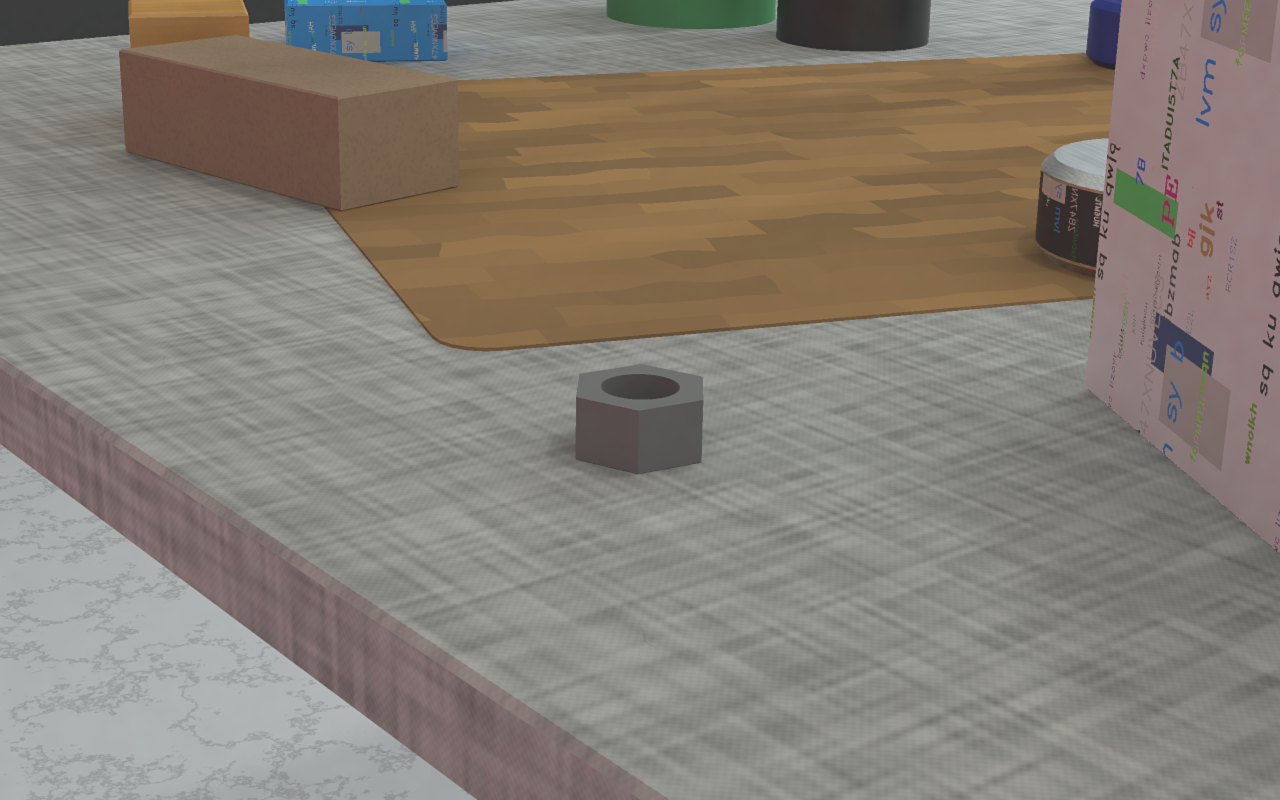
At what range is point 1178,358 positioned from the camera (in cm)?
50.9

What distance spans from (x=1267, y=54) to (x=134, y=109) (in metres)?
0.509

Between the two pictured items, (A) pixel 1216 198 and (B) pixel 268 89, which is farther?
(B) pixel 268 89

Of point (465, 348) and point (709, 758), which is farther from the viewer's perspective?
point (465, 348)

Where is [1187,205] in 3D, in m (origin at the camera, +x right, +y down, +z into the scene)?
(0.137, -0.049, 0.500)

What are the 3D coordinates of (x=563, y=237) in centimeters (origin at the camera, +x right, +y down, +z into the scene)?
(-2.7, -5.8, 71.7)

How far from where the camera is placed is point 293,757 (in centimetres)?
193.0

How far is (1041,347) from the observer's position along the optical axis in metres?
0.607

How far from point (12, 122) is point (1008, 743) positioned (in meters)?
0.655

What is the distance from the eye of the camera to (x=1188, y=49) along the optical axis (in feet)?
1.629

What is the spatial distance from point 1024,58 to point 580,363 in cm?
59.3

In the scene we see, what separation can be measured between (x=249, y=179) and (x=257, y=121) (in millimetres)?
25

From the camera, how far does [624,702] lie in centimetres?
38.7

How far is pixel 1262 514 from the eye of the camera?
0.467 m

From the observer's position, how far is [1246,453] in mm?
474

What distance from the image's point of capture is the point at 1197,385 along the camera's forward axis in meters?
0.499

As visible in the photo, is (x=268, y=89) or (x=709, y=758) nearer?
(x=709, y=758)
